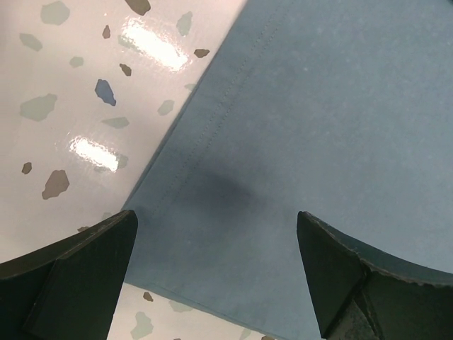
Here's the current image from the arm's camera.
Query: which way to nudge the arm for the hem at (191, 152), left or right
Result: left
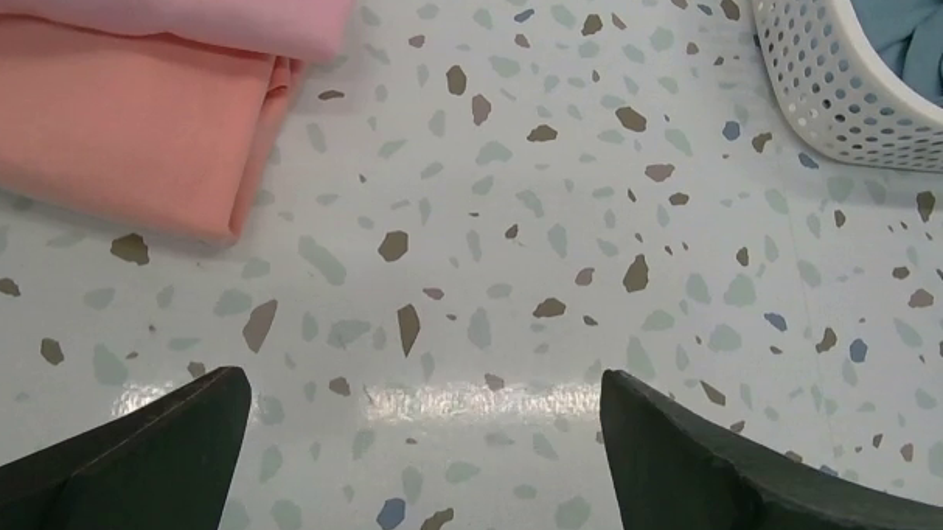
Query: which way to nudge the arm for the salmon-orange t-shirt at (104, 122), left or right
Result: left
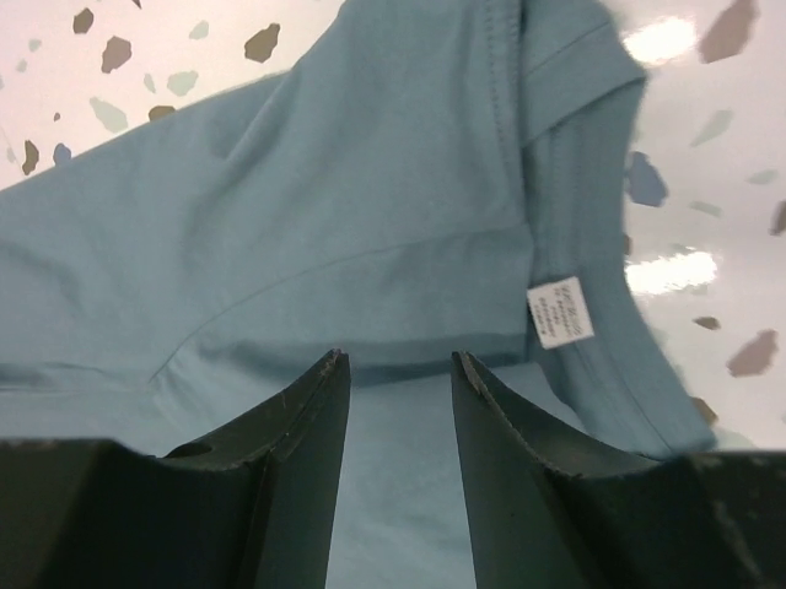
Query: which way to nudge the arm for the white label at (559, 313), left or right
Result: right
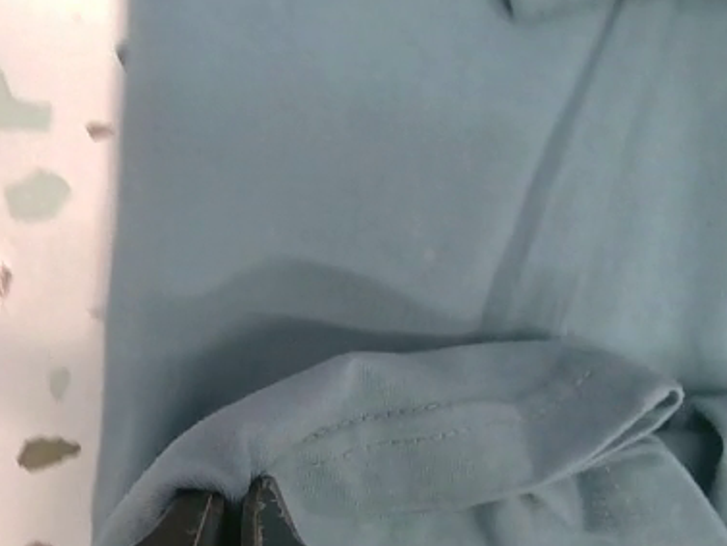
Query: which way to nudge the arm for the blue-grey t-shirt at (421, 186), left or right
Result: right
